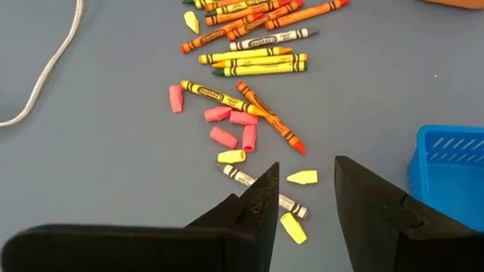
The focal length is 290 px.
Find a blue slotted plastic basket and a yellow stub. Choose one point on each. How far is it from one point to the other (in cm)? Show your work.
Blue slotted plastic basket: pixel (482, 170), depth: about 23.6 cm
Yellow stub: pixel (289, 222), depth: about 23.2 cm
Difference across the image: about 16.4 cm
Depth difference = 23.6 - 23.2 = 0.4 cm
Distance = sqrt(difference across the image^2 + depth difference^2) = sqrt(16.4^2 + 0.4^2) = 16.4 cm
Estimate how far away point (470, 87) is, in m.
0.263
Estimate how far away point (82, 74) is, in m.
0.301
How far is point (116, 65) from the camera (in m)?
0.301
